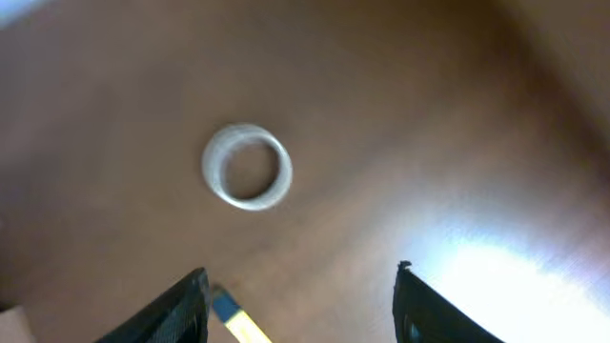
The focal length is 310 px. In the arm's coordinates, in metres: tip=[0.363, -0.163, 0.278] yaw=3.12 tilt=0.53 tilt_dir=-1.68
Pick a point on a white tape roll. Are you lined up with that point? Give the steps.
White tape roll: at (238, 134)
Going straight down, the gripper lands at: (290, 221)
Offset right in the picture ≈ -0.065 m
Offset up in the picture ≈ 0.105 m
Picture right, in the arm's axes = (cos(yaw), sin(yaw)) = (cos(3.12), sin(3.12)) = (-1.000, 0.022)
Picture up, in the arm's axes = (-sin(yaw), cos(yaw)) = (-0.022, -1.000)
Move = offset right × picture right + offset up × picture up = -0.065 × (-1.000, 0.022) + 0.105 × (-0.022, -1.000) = (0.063, -0.106) m
Goal = tip + move = (0.363, -0.163) + (0.063, -0.106) = (0.426, -0.269) m
Distance to move = √(0.063² + (-0.106)²) = 0.123 m
Lined up (within 0.02 m)? 0.123 ≥ 0.02, so no
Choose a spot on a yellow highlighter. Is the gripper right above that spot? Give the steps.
Yellow highlighter: at (235, 319)
Going straight down, the gripper lands at: (290, 221)
Offset right in the picture ≈ -0.063 m
Offset up in the picture ≈ -0.112 m
Picture right, in the arm's axes = (cos(yaw), sin(yaw)) = (cos(3.12), sin(3.12)) = (-1.000, 0.022)
Picture up, in the arm's axes = (-sin(yaw), cos(yaw)) = (-0.022, -1.000)
Move = offset right × picture right + offset up × picture up = -0.063 × (-1.000, 0.022) + (-0.112) × (-0.022, -1.000) = (0.065, 0.111) m
Goal = tip + move = (0.363, -0.163) + (0.065, 0.111) = (0.428, -0.052) m
Distance to move = √(0.065² + 0.111²) = 0.129 m
Lined up (within 0.02 m)? 0.129 ≥ 0.02, so no
